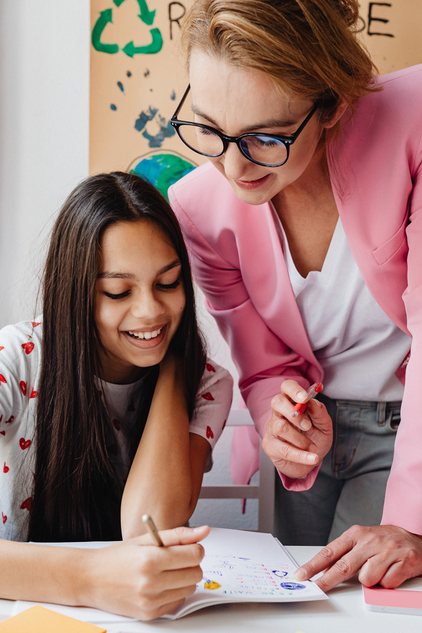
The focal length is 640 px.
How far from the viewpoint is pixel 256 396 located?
1171mm

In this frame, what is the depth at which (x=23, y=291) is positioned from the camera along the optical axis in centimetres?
174

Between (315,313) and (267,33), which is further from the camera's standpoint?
(315,313)

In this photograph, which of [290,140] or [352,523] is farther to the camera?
[352,523]

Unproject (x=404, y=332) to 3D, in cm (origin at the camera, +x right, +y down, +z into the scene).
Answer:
(33, 3, 108)

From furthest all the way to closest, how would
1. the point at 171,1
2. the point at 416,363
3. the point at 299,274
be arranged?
the point at 171,1 → the point at 299,274 → the point at 416,363

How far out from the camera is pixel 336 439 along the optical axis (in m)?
1.19

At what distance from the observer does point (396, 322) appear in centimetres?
103

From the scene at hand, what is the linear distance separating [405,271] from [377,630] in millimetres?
536

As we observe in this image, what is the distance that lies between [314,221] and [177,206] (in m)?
0.26

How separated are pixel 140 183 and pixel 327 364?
0.47 m

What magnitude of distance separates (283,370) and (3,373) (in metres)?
0.50

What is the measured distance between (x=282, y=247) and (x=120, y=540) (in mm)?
574

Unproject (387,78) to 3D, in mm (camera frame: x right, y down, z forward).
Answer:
(271, -366, 993)

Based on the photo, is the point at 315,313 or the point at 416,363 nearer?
the point at 416,363

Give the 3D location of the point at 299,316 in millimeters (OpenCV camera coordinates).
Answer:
(151, 1, 1096)

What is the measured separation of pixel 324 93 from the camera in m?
0.84

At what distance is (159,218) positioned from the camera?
1093mm

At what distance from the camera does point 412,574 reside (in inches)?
30.9

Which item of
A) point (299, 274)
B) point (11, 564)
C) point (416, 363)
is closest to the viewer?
point (11, 564)

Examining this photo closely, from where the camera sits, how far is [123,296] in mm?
1073

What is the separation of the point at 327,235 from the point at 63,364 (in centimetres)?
50

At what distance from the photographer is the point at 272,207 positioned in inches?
42.2
